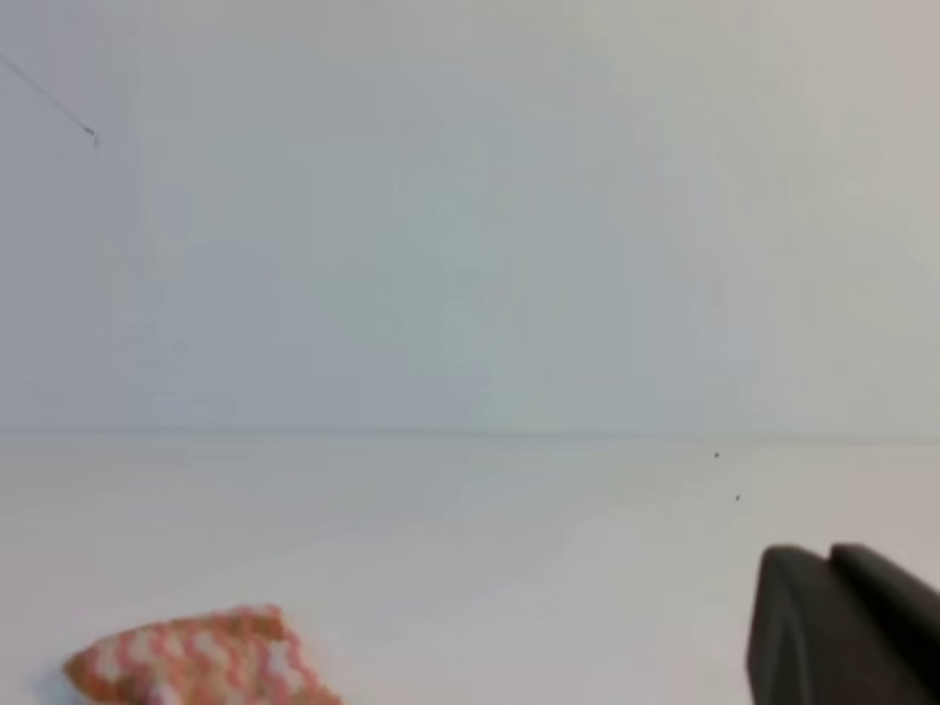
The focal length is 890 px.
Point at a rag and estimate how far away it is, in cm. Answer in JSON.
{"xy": [200, 657], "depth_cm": 39.1}
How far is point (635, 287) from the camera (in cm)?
64.4
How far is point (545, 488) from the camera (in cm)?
57.6
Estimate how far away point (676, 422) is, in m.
0.682
